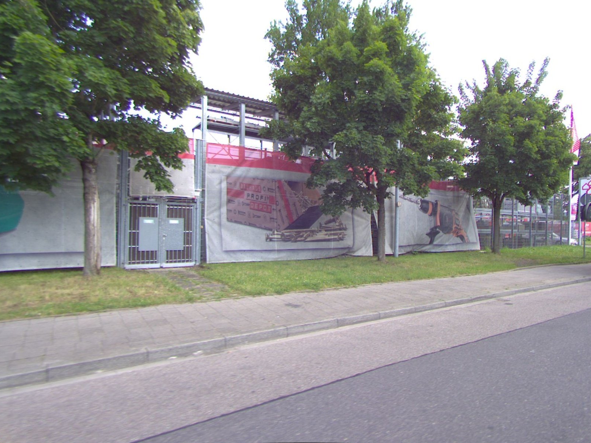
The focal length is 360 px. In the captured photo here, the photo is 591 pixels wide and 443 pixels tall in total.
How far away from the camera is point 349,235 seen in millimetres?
15701

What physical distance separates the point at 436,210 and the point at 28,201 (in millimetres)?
16935

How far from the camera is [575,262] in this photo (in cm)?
1479

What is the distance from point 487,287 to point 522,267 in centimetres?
531

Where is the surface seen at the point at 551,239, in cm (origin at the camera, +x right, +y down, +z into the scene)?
(1875, 125, 2602)

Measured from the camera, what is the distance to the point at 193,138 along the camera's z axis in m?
12.3

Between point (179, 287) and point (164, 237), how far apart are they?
4.32m

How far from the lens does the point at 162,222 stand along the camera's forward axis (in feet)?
38.6

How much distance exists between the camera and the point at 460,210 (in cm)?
2038

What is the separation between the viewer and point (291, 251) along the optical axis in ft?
45.3

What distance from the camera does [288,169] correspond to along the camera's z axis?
46.5 feet

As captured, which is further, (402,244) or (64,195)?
(402,244)

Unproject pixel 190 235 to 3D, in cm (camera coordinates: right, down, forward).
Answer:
(-349, 46, 1226)

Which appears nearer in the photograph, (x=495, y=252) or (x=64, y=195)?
(x=64, y=195)

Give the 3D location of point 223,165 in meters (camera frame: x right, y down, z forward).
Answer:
(-2.51, -1.88, 12.76)

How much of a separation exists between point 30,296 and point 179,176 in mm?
5753

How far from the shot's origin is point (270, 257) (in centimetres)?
1327

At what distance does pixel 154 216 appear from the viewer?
11659 millimetres

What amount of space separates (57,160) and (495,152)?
16.4m

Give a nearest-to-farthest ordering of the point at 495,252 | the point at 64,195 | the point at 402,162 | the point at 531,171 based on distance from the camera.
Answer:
the point at 64,195, the point at 402,162, the point at 531,171, the point at 495,252

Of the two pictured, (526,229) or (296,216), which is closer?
(296,216)

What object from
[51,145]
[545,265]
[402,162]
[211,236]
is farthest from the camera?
[545,265]

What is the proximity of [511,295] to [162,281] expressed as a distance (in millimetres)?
8244
